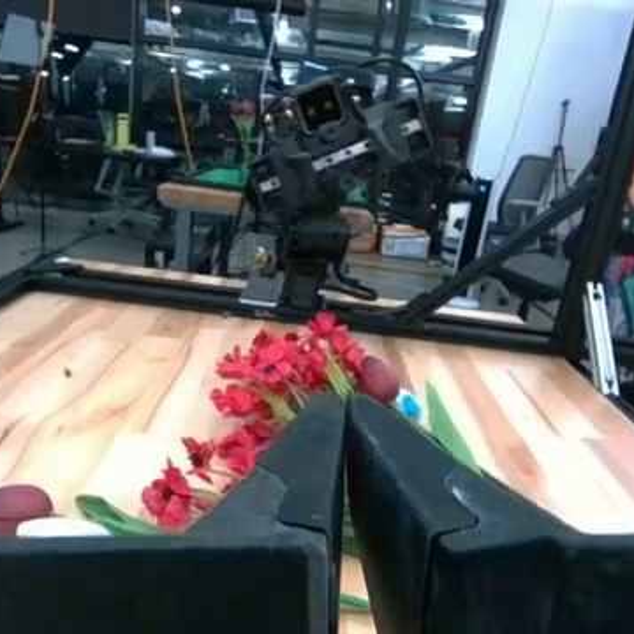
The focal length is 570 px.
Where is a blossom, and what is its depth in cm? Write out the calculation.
Position in the image: (168, 495)
Endpoints: (156, 516), (185, 481)
Apparent size = √((185 − 156)² + (516 − 481)²) = 45 px
Physical size ≈ 2.6 cm
Distance from the camera = focal length × physical size ÷ apparent size = 570 × 2.6 ÷ 45 = 32.9 cm
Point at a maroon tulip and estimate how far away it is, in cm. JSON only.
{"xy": [7, 504], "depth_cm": 32.1}
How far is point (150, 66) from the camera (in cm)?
444.5
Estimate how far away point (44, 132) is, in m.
3.95
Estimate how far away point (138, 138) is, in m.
4.38
